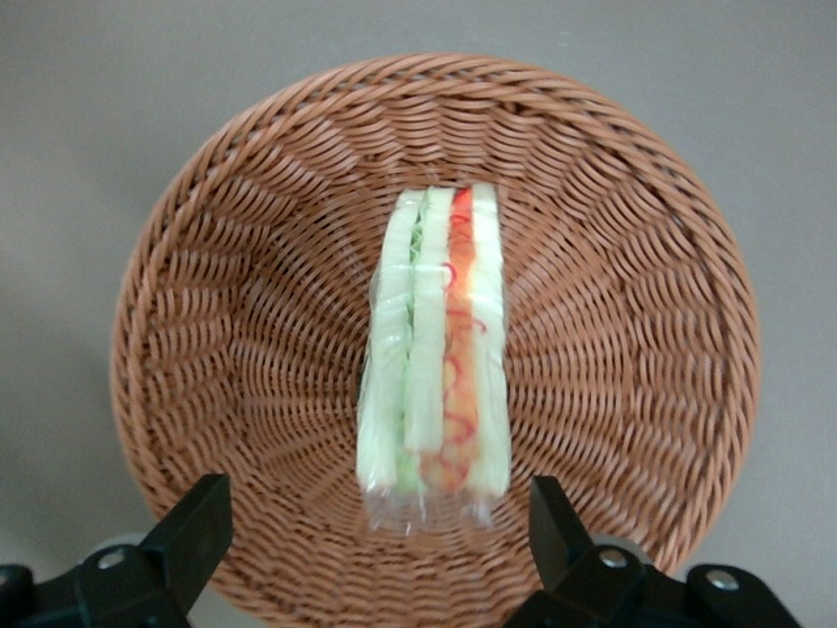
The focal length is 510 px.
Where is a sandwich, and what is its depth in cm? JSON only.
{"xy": [433, 368], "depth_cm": 17.4}
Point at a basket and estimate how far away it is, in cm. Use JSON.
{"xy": [236, 315], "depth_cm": 26.9}
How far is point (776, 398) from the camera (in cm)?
28.1
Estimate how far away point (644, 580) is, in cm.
9.9
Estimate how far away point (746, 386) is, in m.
0.226
